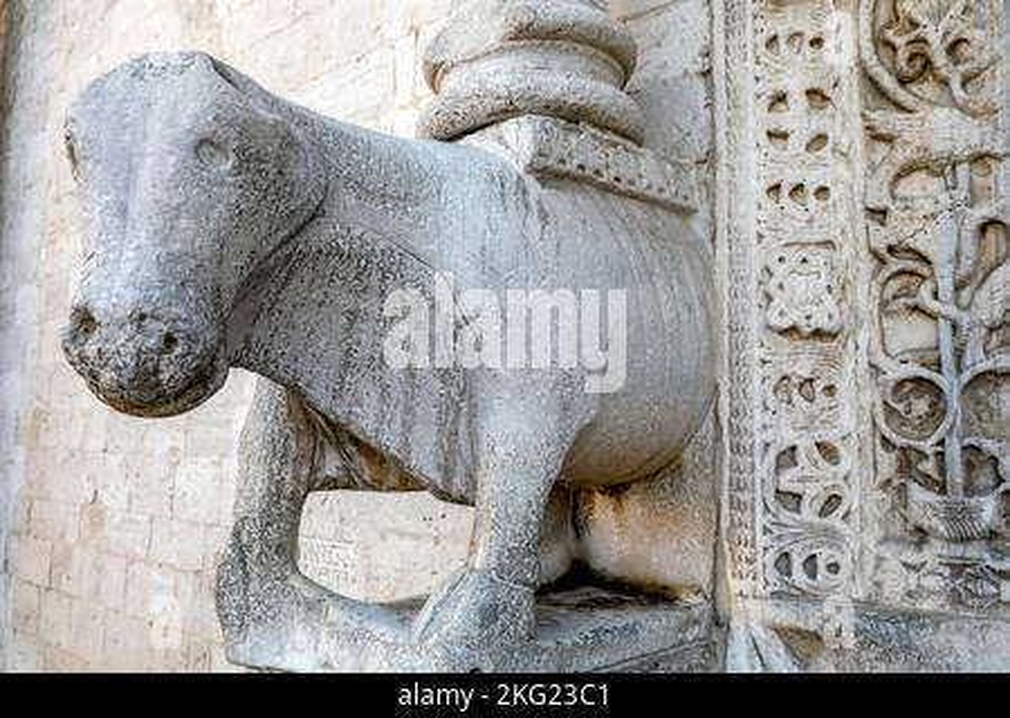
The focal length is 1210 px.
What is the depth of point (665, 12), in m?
2.34
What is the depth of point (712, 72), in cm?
225.5
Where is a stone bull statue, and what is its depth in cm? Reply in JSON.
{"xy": [317, 328], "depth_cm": 172.0}
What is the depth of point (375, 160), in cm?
176.0
